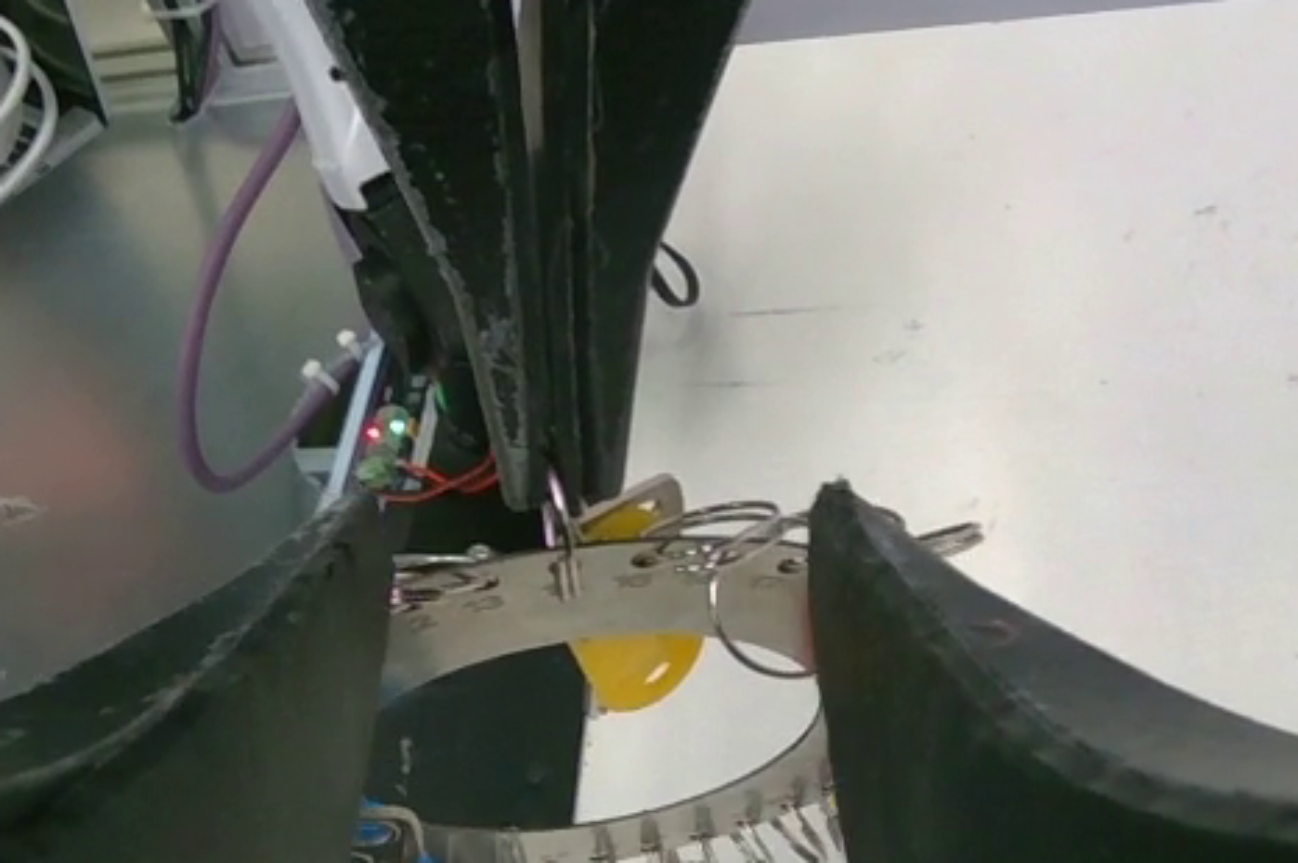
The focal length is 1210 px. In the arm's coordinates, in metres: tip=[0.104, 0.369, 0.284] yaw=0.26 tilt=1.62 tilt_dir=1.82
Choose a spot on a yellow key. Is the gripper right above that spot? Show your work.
Yellow key: at (636, 666)
Going straight down, the gripper lands at: (599, 516)
Error right in the image ≈ -0.001 m
Error up in the image ≈ -0.003 m
Image right, in the arm's axes = (cos(yaw), sin(yaw)) = (cos(0.26), sin(0.26)) = (0.966, 0.257)
Image up, in the arm's axes = (-sin(yaw), cos(yaw)) = (-0.257, 0.966)
Move = error right × image right + error up × image up = -0.001 × (0.966, 0.257) + (-0.003) × (-0.257, 0.966) = (0.000, -0.003) m
New position = tip + move = (0.104, 0.369) + (0.000, -0.003) = (0.104, 0.366) m
Length of the move = √(0.000² + (-0.003)²) = 0.003 m
Lined up (within 0.02 m)? 0.003 < 0.02, so yes
